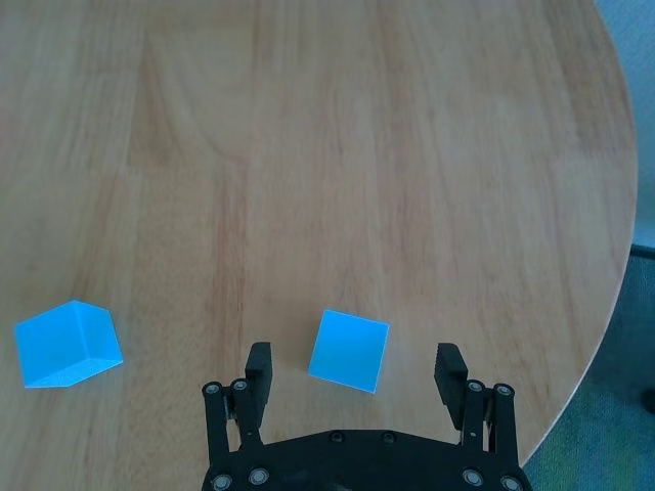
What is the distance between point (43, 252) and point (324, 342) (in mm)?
174

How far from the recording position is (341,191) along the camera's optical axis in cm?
23.3

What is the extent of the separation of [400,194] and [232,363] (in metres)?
0.13

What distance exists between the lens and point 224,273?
0.726ft

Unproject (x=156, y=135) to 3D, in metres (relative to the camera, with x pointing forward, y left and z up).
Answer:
(0.250, 0.107, 0.070)

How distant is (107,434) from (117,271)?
84mm

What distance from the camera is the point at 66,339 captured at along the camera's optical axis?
18.3 cm

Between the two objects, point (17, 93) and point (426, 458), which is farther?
point (17, 93)

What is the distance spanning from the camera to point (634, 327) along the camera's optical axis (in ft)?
3.08

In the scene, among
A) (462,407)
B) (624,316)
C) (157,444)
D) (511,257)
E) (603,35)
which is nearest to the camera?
(462,407)

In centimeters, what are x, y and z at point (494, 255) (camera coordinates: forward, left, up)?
(21.7, -9.0, -0.4)

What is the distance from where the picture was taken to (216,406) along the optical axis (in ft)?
0.44

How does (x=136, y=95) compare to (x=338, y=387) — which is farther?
(x=136, y=95)

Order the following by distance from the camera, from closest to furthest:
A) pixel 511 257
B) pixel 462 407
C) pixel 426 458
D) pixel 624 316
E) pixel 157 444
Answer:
pixel 426 458 → pixel 462 407 → pixel 157 444 → pixel 511 257 → pixel 624 316

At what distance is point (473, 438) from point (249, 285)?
0.14 m

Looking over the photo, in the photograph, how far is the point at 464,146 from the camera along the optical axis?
0.24 m

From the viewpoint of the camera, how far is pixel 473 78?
0.25 metres

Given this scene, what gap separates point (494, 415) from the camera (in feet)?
0.42

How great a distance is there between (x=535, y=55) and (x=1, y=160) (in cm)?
34.3

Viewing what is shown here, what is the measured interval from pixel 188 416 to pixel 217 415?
0.08 m

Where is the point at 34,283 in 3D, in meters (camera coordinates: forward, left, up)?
(0.224, 0.164, -0.020)

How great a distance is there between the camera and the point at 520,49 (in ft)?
0.84
